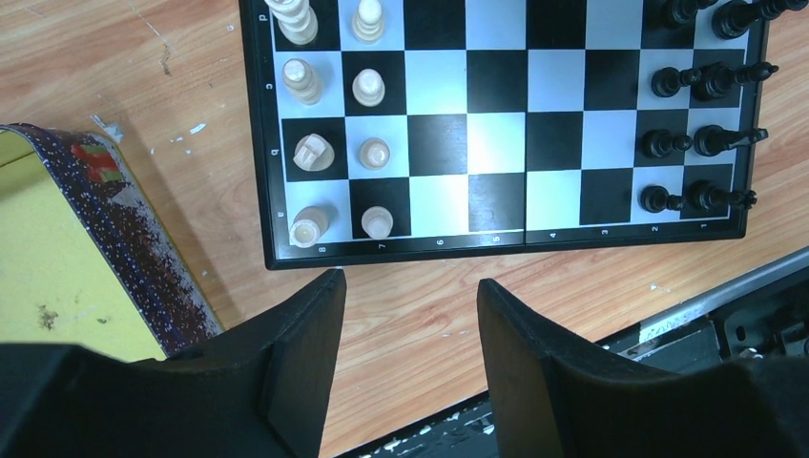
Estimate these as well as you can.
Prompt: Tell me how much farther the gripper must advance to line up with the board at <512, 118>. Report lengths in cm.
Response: roughly 10.6 centimetres

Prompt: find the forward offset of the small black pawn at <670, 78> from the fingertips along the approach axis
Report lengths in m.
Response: roughly 0.124 metres

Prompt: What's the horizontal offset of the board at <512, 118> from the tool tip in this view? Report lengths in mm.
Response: right by 52 millimetres

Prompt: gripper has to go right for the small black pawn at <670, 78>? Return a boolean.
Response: true

